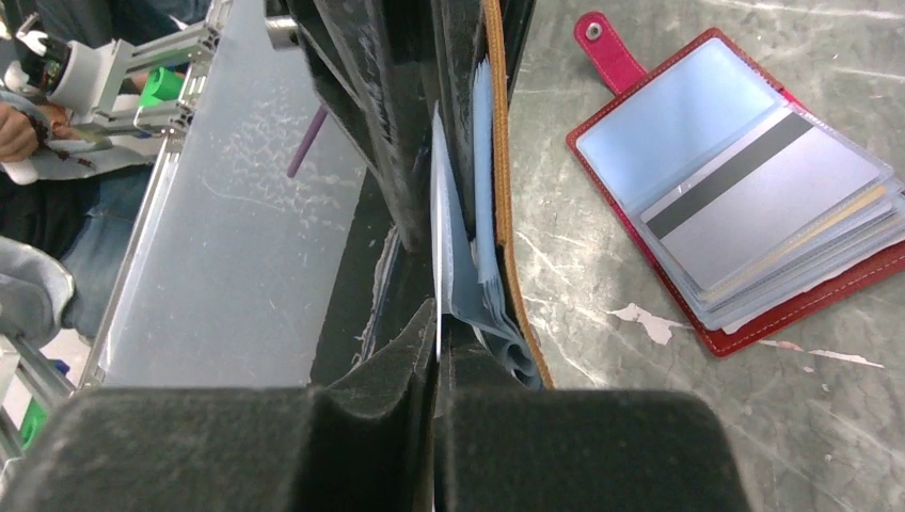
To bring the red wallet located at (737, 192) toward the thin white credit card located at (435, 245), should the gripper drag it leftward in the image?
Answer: yes
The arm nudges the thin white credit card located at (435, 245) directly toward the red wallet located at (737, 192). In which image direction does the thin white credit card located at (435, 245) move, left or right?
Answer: right
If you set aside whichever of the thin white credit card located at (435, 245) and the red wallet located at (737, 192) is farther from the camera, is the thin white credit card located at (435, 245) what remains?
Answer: yes
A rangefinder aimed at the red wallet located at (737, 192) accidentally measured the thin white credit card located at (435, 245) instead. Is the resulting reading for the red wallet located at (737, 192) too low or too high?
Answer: too low
